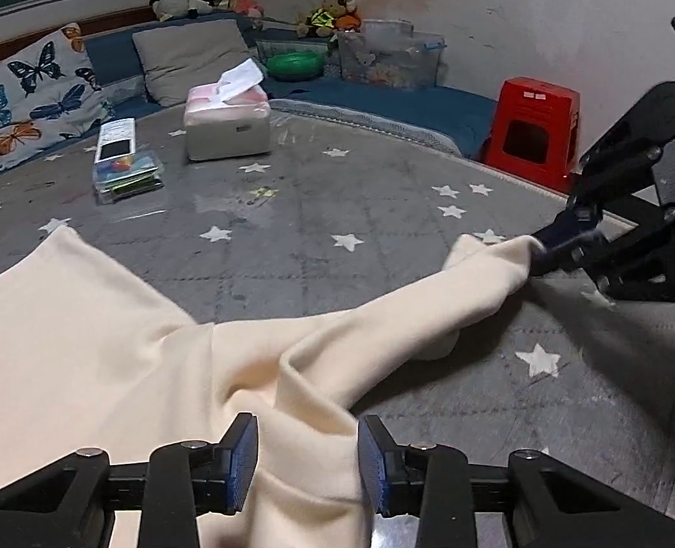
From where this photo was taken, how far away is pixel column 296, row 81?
Around 2059 mm.
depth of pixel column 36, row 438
Around 179 mm.
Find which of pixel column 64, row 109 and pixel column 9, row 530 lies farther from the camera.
Pixel column 64, row 109.
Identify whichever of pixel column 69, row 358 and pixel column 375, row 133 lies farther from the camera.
Pixel column 375, row 133.
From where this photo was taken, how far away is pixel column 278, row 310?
Around 269 mm.
